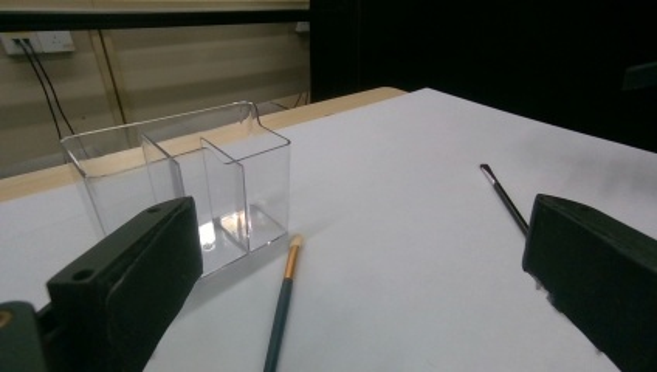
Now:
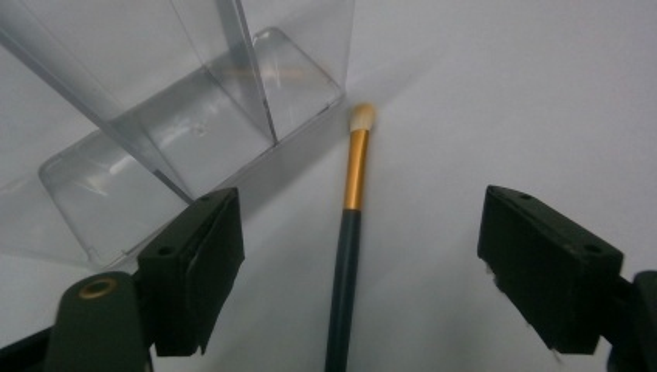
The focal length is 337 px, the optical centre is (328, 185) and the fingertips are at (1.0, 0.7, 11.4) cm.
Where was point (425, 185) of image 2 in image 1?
[332, 272]
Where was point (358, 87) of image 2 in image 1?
[295, 230]
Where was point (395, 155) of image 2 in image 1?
[315, 260]
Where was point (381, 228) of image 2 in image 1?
[305, 296]
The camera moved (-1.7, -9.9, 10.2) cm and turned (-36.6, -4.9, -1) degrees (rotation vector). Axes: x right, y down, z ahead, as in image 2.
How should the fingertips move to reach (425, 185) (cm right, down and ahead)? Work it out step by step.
In image 1: (332, 272)
Lens distortion: small
Corrected for the turn = (332, 272) rotated by (36.6, 4.9, 1) degrees = (363, 48)
Disparity in y = 48 − 185 = -137 px
Pixels from centre = 48 − 185 = -137 px
Depth = (focal length × move down − pixels from centre × move ahead) ÷ disparity = (337 × (-9.9) − (-137) × 10.2) ÷ (-137) = (-3336.3 − (-1397.4)) ÷ (-137) = -1938.9 ÷ (-137) = 14.2 cm
Right of the camera = (x − centre x) × depth ÷ focal length = (425 − 328) × 14.2 ÷ 337 = 4.1 cm
Down from the camera = (y − centre y) × depth ÷ focal length = (185 − 185) × 14.2 ÷ 337 = 0.0 cm
Offset = (right, down, depth) − fingertips = (4.1, 0.0, 14.2) − (1.0, 0.7, 11.4) = (3.1, -0.7, 2.8) cm
Between the fingers? no
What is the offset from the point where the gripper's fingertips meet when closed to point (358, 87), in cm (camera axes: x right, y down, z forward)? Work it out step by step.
In image 1: (295, 230)
Lens distortion: small
Corrected for the turn = (295, 230) rotated by (36.6, 4.9, 1) degrees = (324, -2)
Disparity in y = -2 − 87 = -89 px
Pixels from centre = -2 − 185 = -187 px
Depth = (focal length × move down − pixels from centre × move ahead) ÷ disparity = (337 × (-9.9) − (-187) × 10.2) ÷ (-89) = (-3336.3 − (-1907.4)) ÷ (-89) = -1428.9 ÷ (-89) = 16.1 cm
Right of the camera = (x − centre x) × depth ÷ focal length = (358 − 328) × 16.1 ÷ 337 = 1.4 cm
Down from the camera = (y − centre y) × depth ÷ focal length = (87 − 185) × 16.1 ÷ 337 = -4.7 cm
Offset = (right, down, depth) − fingertips = (1.4, -4.7, 16.1) − (1.0, 0.7, 11.4) = (0.4, -5.4, 4.7) cm
Between the fingers? no
